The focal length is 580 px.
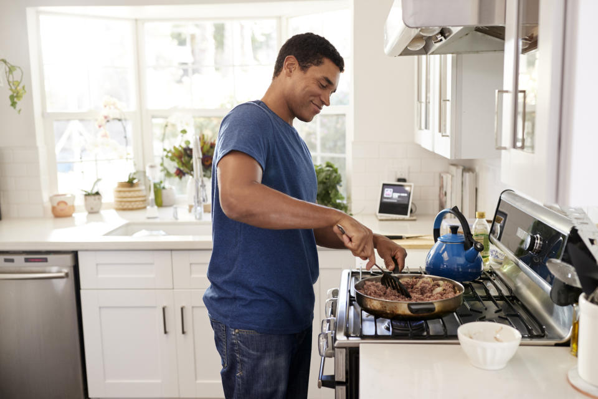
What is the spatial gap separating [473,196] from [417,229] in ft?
1.09

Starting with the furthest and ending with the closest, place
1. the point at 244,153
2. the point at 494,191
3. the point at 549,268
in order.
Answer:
1. the point at 494,191
2. the point at 244,153
3. the point at 549,268

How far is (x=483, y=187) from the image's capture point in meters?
2.85

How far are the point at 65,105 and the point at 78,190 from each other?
0.57 m

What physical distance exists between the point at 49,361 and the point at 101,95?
5.81 ft

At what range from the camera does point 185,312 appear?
2.93 metres

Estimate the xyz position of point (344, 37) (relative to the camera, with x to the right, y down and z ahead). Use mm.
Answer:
(289, -1022, 3639)

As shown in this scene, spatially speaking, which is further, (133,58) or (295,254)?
(133,58)

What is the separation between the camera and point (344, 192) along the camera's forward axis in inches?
148

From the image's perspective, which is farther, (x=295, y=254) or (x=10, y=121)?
(x=10, y=121)

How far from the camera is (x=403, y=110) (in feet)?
11.2

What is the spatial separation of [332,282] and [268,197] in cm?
161

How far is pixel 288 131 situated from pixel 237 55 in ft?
7.48

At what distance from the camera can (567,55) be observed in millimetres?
990

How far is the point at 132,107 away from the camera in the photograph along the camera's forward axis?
12.9 feet

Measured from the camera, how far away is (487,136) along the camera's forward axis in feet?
7.41

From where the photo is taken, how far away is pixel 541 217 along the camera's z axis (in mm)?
1572

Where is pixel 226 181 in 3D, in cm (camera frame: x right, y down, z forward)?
(-18, -5, 143)

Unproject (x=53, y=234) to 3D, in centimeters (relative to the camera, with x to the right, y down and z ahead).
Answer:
(-130, 19, 306)

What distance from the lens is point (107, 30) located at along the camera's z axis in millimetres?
3830

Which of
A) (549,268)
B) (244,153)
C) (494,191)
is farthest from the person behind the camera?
(494,191)

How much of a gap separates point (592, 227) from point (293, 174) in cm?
81

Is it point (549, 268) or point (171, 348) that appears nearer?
point (549, 268)
